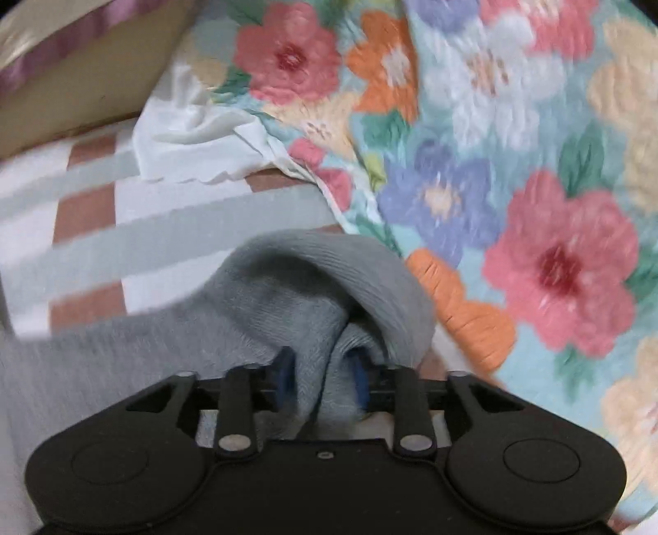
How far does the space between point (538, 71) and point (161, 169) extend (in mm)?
411

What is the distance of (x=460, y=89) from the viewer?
0.266 meters

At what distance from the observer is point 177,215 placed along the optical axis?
24.4 cm

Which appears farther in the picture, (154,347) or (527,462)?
(154,347)

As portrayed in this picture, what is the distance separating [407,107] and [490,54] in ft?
0.415

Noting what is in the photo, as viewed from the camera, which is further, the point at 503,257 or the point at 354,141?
the point at 354,141

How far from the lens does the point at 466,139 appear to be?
0.913 ft

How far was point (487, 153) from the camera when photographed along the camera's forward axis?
0.268 meters

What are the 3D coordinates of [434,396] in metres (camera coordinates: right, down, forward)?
(0.033, 0.034, 0.084)

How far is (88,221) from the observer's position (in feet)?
0.712

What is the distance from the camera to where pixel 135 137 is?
290 mm

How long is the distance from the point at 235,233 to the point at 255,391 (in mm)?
183

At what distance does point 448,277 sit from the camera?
0.871 ft

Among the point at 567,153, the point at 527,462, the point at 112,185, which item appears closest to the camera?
the point at 527,462

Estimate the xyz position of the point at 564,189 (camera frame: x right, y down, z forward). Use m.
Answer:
(0.235, -0.092, 0.220)

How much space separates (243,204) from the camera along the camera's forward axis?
26.9cm

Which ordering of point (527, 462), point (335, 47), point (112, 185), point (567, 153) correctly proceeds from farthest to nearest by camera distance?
1. point (335, 47)
2. point (112, 185)
3. point (567, 153)
4. point (527, 462)

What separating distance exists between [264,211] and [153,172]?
135 mm

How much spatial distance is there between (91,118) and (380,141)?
1.306 ft

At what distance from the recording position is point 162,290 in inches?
7.82

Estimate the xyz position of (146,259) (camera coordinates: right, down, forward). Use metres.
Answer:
(-0.138, -0.020, 0.211)

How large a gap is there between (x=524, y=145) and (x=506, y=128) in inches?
1.04

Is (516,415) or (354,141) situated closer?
(516,415)
